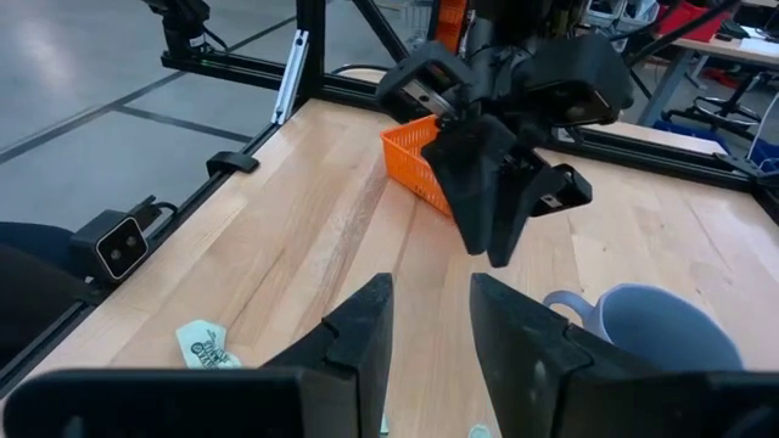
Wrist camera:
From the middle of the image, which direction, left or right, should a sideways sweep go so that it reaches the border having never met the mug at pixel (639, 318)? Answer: left
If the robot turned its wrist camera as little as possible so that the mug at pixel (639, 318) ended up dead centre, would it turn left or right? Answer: right
